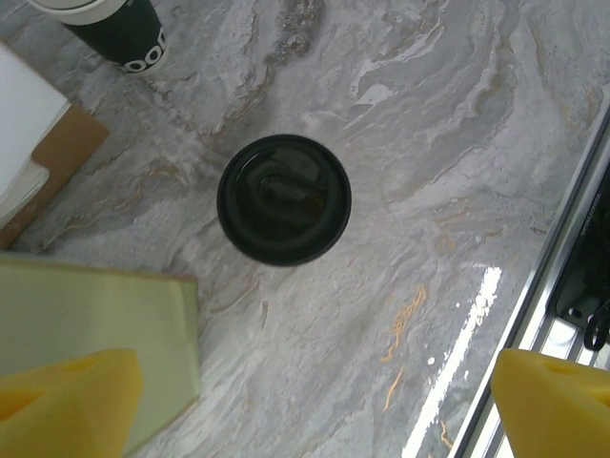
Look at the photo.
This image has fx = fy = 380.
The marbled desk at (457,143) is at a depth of 35.9 centimetres.
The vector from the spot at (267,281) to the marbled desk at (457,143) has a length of 22.5 centimetres.
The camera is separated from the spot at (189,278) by 34.8 centimetres.
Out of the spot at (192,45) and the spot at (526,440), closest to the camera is the spot at (526,440).
